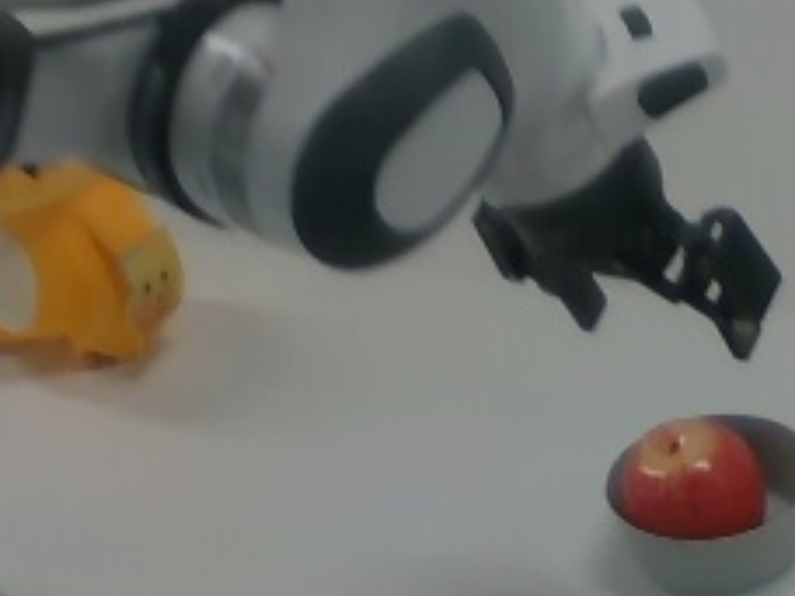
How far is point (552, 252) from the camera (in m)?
0.98
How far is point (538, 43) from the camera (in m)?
0.87
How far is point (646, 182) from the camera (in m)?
0.97
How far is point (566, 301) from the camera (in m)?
1.08
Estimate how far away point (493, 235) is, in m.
1.05
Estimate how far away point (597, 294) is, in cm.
110.6
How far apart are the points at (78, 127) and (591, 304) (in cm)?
32.9
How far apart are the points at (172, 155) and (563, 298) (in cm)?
28.3
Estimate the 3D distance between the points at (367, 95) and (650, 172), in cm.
20.1
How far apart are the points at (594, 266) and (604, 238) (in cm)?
6.7
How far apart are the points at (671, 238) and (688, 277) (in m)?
0.03
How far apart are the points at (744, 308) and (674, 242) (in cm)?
4.7
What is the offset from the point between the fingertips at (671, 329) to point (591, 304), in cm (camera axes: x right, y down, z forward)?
-4.1, -1.3, 1.3
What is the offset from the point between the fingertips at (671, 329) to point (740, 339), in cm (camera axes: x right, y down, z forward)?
3.3, 0.6, -3.9
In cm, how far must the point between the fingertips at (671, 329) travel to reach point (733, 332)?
5.5
